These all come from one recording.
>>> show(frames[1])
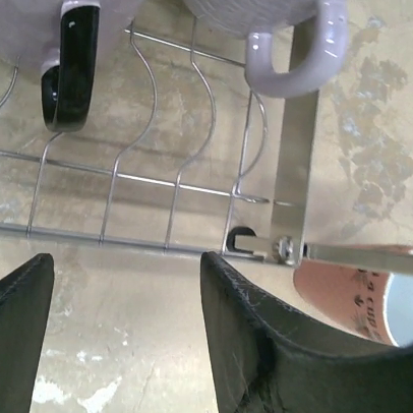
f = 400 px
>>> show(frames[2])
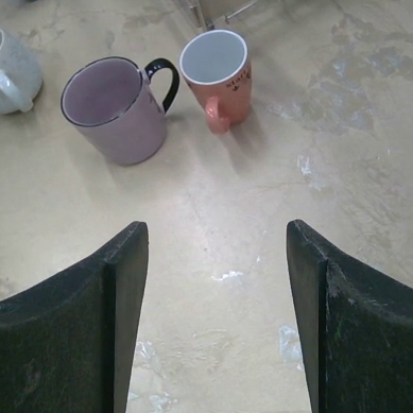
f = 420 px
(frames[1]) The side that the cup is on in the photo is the right.
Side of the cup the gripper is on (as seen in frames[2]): right
